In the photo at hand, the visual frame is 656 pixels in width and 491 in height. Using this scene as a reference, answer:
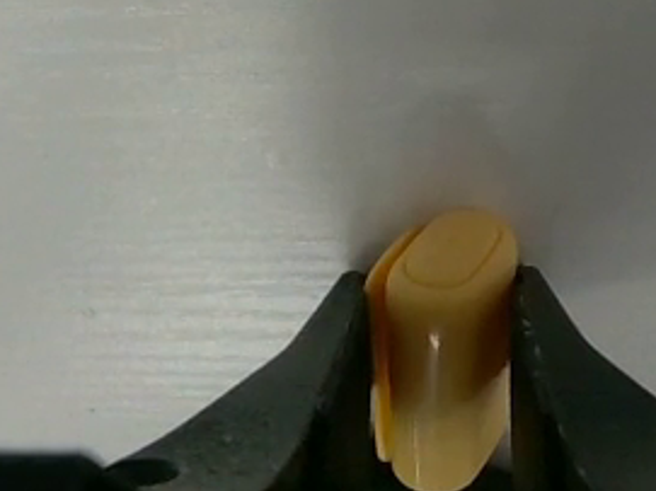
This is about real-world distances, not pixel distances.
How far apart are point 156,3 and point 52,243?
1.77 inches

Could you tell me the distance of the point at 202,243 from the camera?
15.0 cm

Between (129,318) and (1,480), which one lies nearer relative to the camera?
(1,480)

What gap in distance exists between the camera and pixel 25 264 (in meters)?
0.156

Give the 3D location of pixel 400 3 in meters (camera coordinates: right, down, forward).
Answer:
(0.010, -0.032, 0.123)

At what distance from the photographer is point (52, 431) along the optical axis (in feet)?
0.587

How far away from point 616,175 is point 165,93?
65 millimetres

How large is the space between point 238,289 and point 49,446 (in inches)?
2.09

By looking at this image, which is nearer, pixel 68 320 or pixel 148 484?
pixel 148 484

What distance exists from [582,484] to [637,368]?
0.313 feet

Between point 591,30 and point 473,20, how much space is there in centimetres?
1.6

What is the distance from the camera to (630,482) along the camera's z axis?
7.1 cm

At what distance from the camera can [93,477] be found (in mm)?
43

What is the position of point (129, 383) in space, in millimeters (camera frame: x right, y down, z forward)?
(-33, 23, 170)

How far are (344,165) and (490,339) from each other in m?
0.033

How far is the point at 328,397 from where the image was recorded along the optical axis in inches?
3.81

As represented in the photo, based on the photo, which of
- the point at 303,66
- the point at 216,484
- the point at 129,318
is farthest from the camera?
the point at 129,318

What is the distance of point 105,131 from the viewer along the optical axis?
0.457ft

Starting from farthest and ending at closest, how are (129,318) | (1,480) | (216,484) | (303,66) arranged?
(129,318) → (303,66) → (216,484) → (1,480)

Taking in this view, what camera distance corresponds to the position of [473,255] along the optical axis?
5.23 inches

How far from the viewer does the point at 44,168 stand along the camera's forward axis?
5.67 inches

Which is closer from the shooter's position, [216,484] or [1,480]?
[1,480]

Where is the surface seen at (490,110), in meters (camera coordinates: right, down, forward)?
(0.023, -0.019, 0.131)
